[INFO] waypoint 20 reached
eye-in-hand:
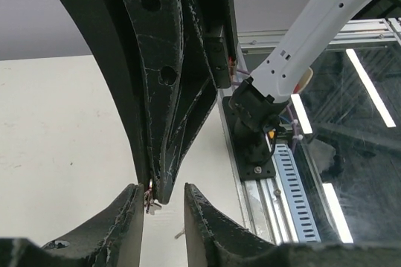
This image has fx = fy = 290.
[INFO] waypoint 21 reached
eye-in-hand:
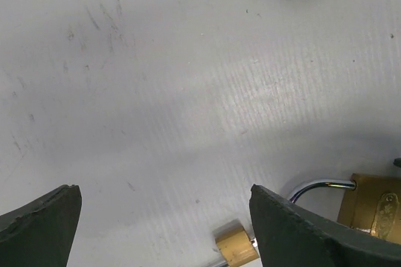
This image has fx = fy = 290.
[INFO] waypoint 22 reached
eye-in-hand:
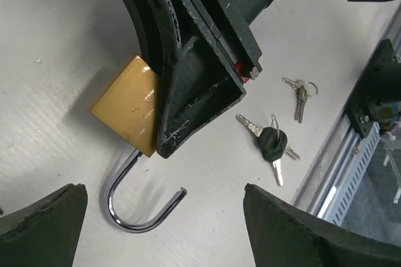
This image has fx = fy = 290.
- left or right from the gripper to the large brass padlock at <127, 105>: left
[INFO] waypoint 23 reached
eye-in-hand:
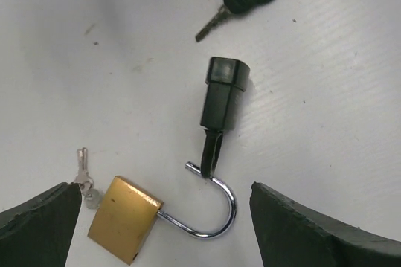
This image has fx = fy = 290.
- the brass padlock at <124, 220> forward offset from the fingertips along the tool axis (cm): 4.0
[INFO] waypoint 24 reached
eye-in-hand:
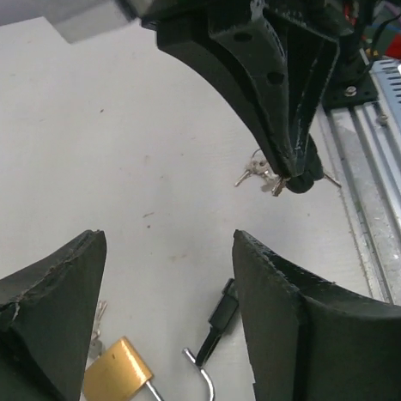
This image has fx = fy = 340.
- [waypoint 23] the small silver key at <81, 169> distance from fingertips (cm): 16.4
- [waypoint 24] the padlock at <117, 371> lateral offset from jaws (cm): 5.0 to the left
